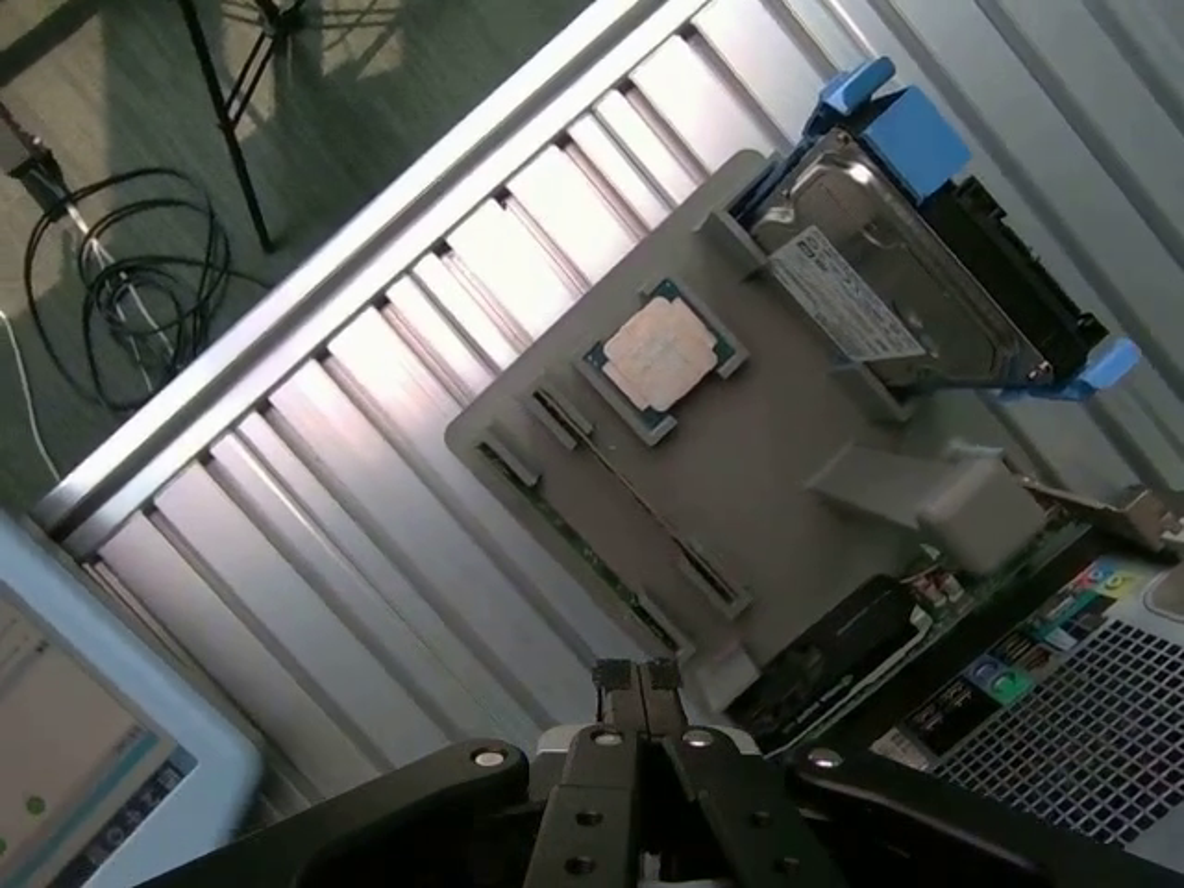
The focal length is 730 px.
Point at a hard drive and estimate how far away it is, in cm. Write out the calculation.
Location: (927, 291)
Edges: (806, 152), (1018, 387)
Size in the image = √((1018 - 806)² + (387 - 152)²) = 316 px
True size ≈ 9.9 cm
Depth = focal length × true size / size in the image = 730 × 9.9 / 316 = 22.9 cm
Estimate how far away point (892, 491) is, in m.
0.273
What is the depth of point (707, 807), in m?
0.086
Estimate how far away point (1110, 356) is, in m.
0.197
